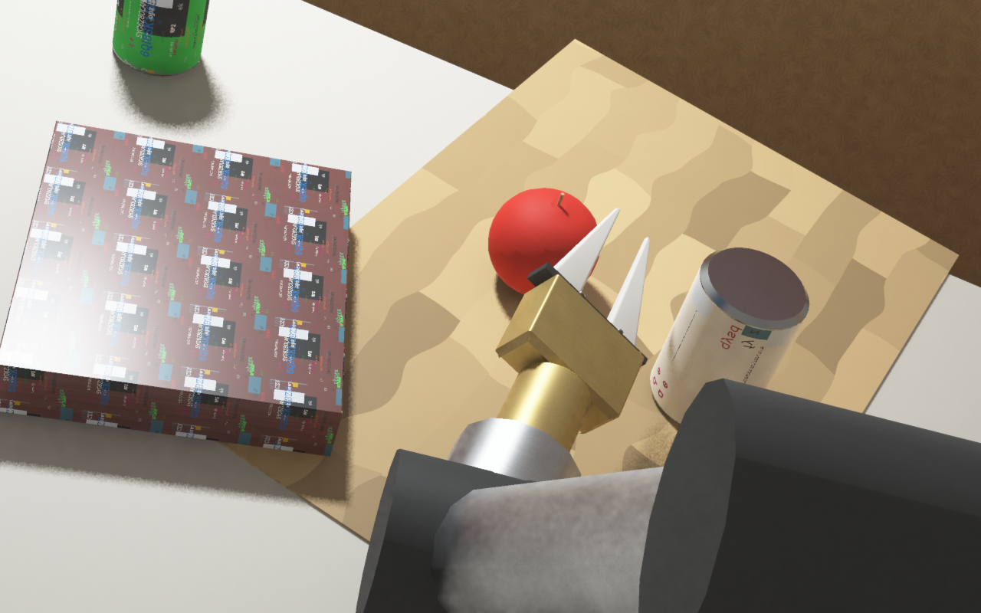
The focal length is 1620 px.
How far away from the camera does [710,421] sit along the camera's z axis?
0.529 metres

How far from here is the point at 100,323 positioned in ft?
3.168

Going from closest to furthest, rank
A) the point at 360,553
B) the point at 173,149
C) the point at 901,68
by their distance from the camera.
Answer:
1. the point at 360,553
2. the point at 173,149
3. the point at 901,68

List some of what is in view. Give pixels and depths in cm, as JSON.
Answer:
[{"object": "box", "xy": [182, 293], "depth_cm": 100.0}]

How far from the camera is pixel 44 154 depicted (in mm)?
1120

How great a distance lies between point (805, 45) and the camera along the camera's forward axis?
5.073 feet

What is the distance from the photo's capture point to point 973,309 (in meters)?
1.261

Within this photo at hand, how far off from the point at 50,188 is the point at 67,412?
163 millimetres

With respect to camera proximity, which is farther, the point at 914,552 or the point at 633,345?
the point at 633,345

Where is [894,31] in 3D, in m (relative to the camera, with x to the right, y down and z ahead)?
(0.374, -0.256, 1.508)

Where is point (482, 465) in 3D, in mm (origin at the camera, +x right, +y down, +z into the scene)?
(-4, 84, 861)

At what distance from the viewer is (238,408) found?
3.138ft

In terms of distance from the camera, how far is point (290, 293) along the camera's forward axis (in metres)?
1.024

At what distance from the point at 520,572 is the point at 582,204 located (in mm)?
462

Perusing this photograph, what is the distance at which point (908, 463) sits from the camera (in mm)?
507

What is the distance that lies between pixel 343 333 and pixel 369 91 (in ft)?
1.027

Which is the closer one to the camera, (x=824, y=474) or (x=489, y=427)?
(x=824, y=474)

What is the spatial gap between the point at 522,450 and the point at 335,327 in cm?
19.4
